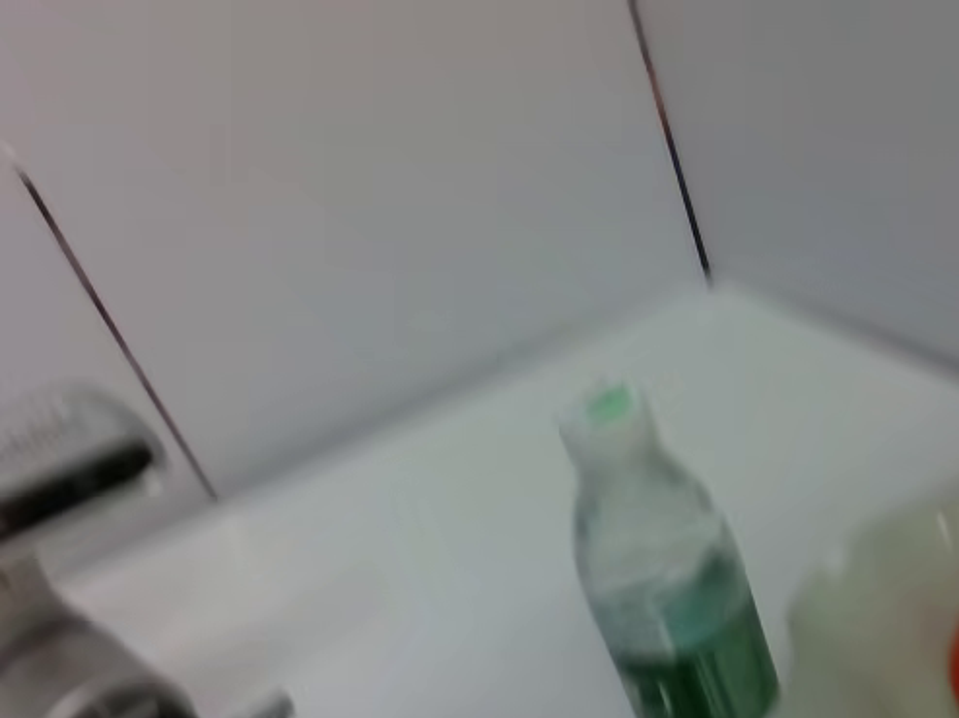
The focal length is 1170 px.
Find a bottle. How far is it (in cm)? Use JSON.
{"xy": [662, 573], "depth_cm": 41.5}
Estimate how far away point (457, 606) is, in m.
0.647
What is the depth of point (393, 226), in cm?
83.7
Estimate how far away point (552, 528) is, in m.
0.685
